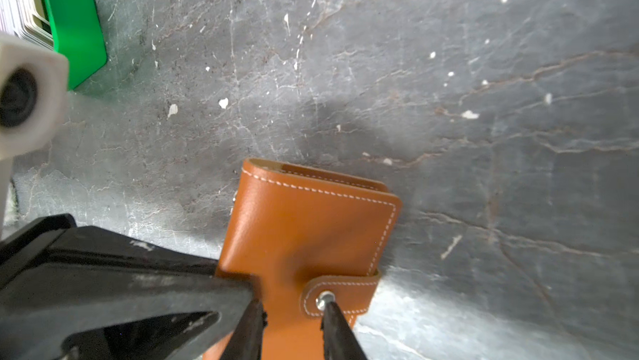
To steer the gripper away from the card holder near <311, 222>, which vertical direction in the image is correct? down
Hey, if I nudge the gripper 0.9 cm forward, are the fingertips going to end up past the card holder near <311, 222>? (yes/no) no
